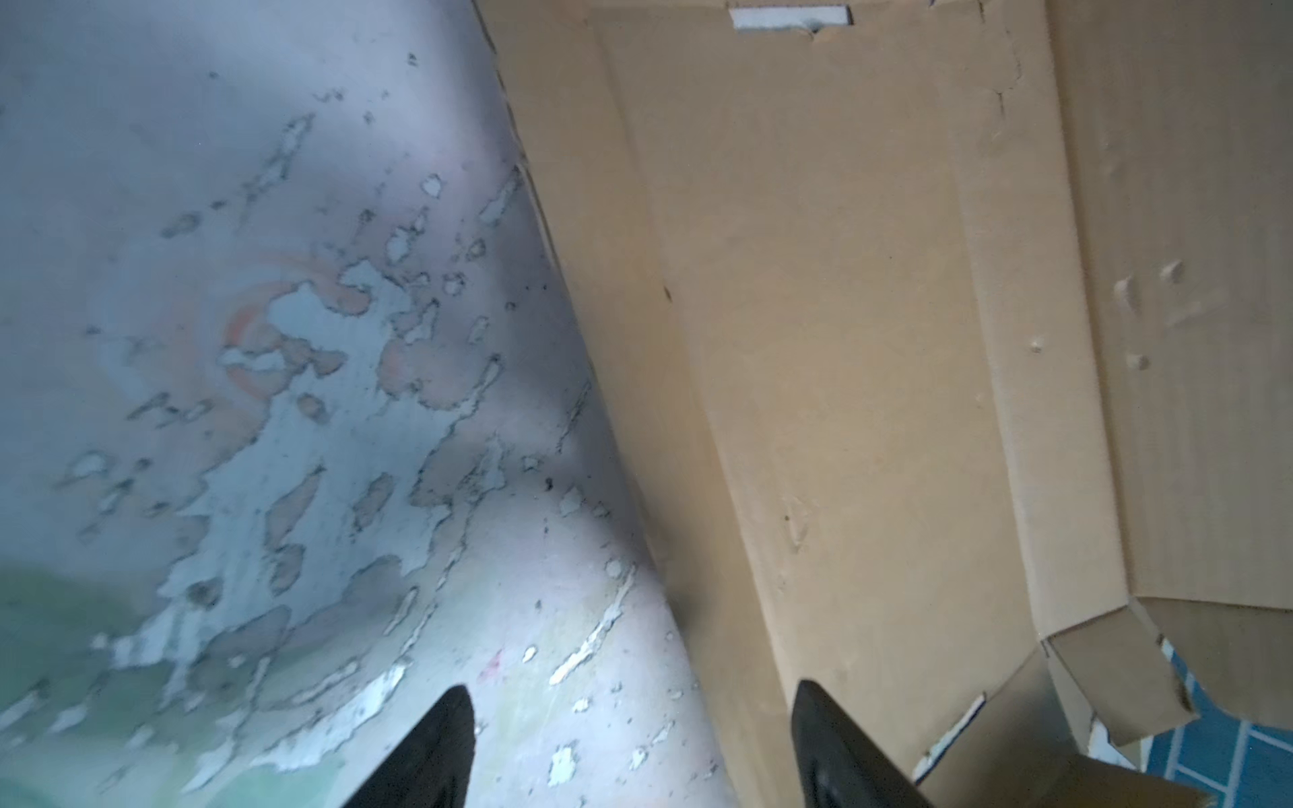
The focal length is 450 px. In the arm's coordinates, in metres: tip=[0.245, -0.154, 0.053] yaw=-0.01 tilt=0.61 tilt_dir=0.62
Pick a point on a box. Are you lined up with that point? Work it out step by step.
Box: pixel (839, 351)
Where the gripper would land if lowered straight down: (549, 612)
Gap right in the image: about 0.100 m
Gap up in the image: about 0.072 m
Image right, in the arm's axes = (cos(yaw), sin(yaw)) = (cos(-0.01), sin(-0.01)) = (1.000, -0.010)
Image up, in the arm's axes = (-sin(yaw), cos(yaw)) = (0.010, 1.000)
Move = gap right * image right + gap up * image up = 0.100 * (1.000, -0.010) + 0.072 * (0.010, 1.000) = (0.101, 0.071) m
Target = tip + move = (0.245, -0.154) + (0.101, 0.071) = (0.346, -0.083) m
Distance to move = sqrt(0.101^2 + 0.071^2) = 0.123 m
Lined up (within 0.02 m)? 0.123 >= 0.02, so no
